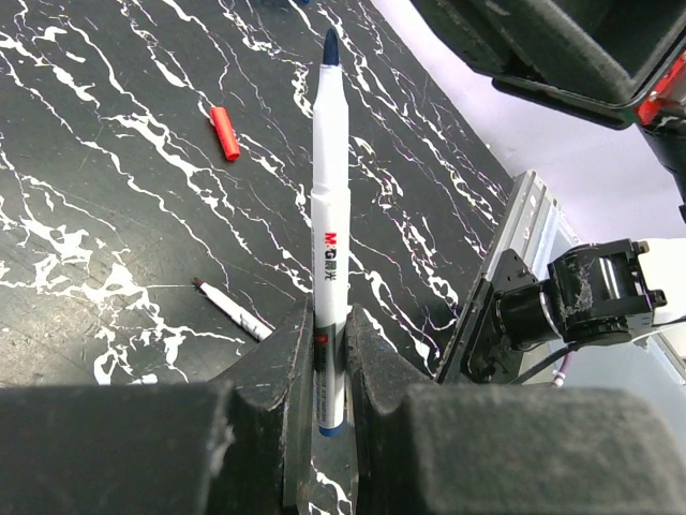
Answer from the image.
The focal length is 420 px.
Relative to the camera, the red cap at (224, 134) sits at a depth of 33 centimeters.
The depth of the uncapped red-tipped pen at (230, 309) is 28 centimeters.
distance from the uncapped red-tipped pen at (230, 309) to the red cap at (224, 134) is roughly 14 centimeters
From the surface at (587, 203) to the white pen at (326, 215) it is 67 centimeters.
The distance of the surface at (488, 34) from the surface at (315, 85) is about 35 centimeters.
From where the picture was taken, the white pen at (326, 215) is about 10 centimeters away.
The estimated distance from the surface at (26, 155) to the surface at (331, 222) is 24 centimeters.
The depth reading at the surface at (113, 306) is 25 centimeters.
